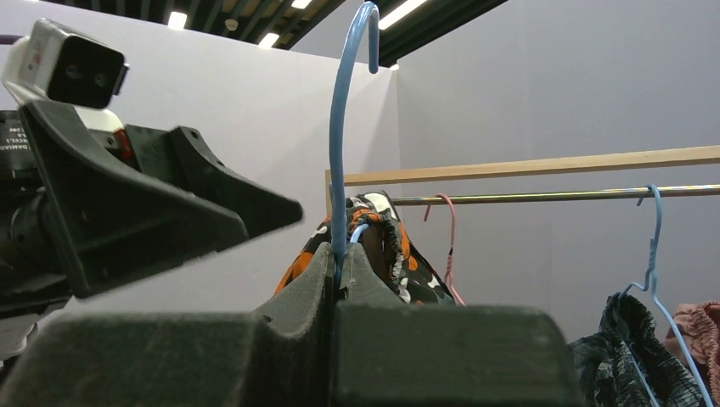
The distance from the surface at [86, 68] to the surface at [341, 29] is 1097 millimetres.
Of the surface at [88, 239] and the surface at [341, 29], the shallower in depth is the surface at [88, 239].
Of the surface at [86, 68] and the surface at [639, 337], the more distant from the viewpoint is the surface at [639, 337].
